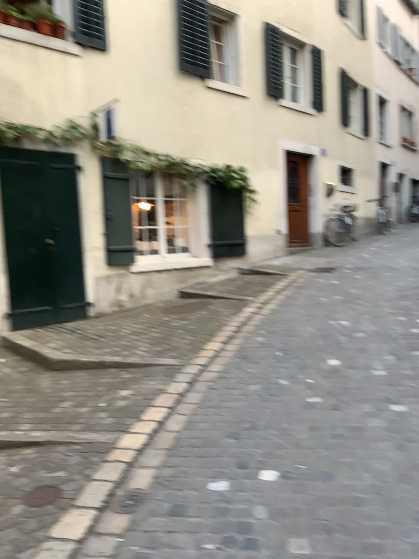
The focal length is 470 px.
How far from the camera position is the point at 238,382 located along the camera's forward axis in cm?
380

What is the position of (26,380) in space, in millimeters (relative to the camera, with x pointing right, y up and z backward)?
(-1678, -929, -4266)

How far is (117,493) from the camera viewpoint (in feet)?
8.11

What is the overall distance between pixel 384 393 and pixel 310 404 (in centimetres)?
53

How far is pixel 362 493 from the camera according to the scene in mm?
2285

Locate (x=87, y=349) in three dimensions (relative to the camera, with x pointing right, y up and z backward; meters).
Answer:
(-1.27, -0.74, -4.82)

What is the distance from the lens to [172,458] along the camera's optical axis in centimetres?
277

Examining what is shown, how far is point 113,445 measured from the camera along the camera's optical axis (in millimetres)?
2932

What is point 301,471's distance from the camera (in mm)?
2502

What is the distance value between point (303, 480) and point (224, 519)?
481 mm

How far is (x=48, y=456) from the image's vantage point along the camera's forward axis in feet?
9.38

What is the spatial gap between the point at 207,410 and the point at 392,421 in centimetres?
124

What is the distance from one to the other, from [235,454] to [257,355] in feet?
5.39

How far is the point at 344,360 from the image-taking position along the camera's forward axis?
398 cm

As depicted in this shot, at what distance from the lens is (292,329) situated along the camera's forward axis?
4984 millimetres

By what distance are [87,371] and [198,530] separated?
2.45 metres

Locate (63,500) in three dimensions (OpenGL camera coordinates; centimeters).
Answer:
(-75, -114, -240)
